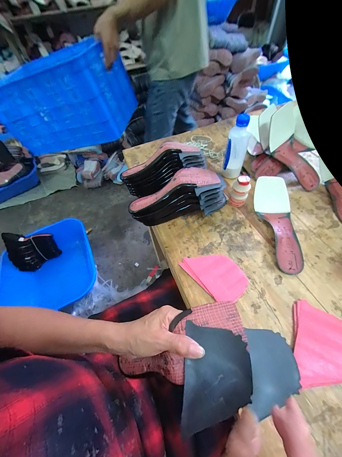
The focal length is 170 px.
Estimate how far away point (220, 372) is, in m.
0.224
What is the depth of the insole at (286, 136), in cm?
50.8
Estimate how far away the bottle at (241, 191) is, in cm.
47.7
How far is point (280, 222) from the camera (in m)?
0.386
